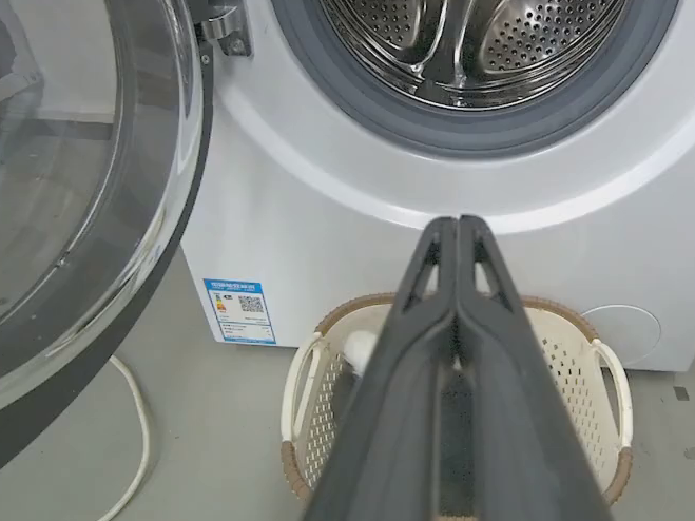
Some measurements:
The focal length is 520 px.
Tell me how far into the scene the surface at (0, 344) sits, measured from the camera. Report lengths in centimetres. Round it. Answer in a sentence. In this image, the depth of the surface at (0, 344) is roughly 33 cm.
Need the camera-distance difference: the surface at (604, 181) minus the surface at (683, 58). Report lengths in centimetres. Round it. Answer in a sentence. Along the viewing axis, the surface at (604, 181) lies beyond the surface at (683, 58) by 9 cm.
Please determine how far apart the surface at (604, 181) and the surface at (316, 258) are. Report lengths in centimetres. Round it. Answer in a sentence. The surface at (604, 181) and the surface at (316, 258) are 31 cm apart.
